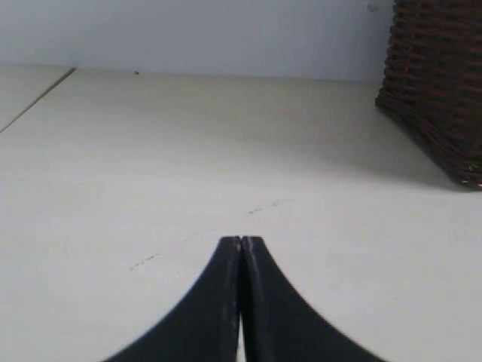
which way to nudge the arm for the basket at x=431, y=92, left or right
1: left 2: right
2: right
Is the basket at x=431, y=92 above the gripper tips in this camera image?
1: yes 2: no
1: yes
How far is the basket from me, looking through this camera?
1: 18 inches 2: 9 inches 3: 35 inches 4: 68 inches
1: 18 inches
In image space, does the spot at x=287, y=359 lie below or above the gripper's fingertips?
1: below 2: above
1: below
